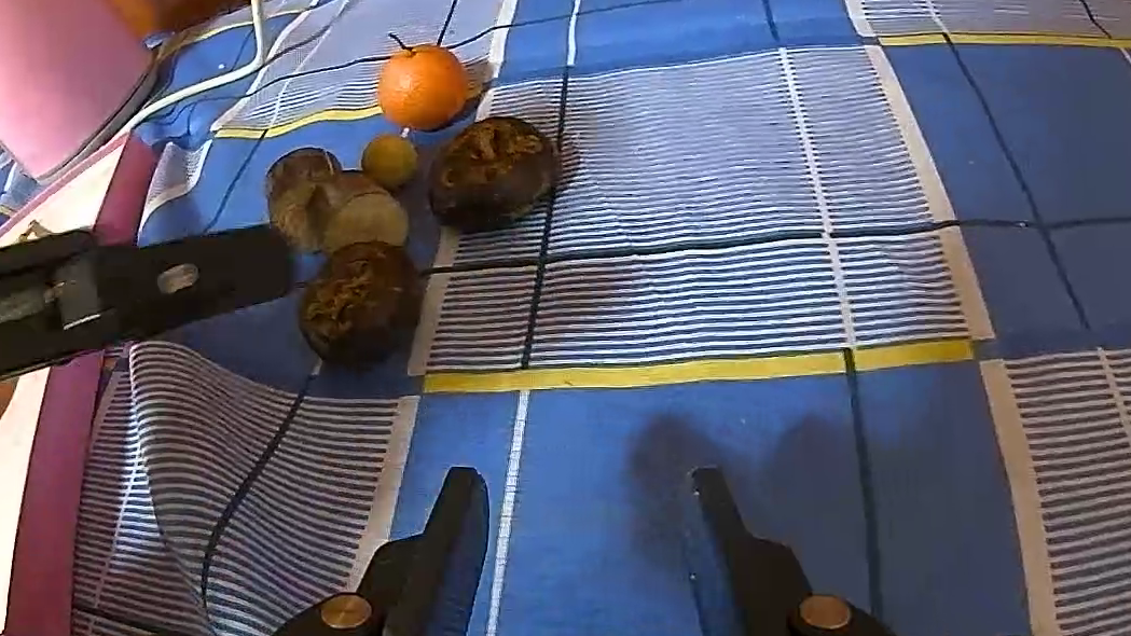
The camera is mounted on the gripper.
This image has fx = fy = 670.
Before I do anything, I need to know how wide the brownish round fruit located at [492, 171] is. Answer in a sentence.
Answer: To grasp the brownish round fruit located at [492, 171], the gripper must open about 0.047 m.
What is the Euclidean distance between the brownish round fruit located at [492, 171] and the blue checked cloth located at [1031, 239]? Answer in a sentence.
Answer: Measured in 3D, the distance from the brownish round fruit located at [492, 171] to the blue checked cloth located at [1031, 239] is 0.182 m.
please estimate depth for the blue checked cloth
Answer in a sentence.
Answer: The blue checked cloth has a depth from the camera of 0.177 m.
What distance separates the brownish round fruit located at [492, 171] from the camera? Answer in a sentence.
Answer: Along the camera's viewing axis, the brownish round fruit located at [492, 171] is 0.222 m out.
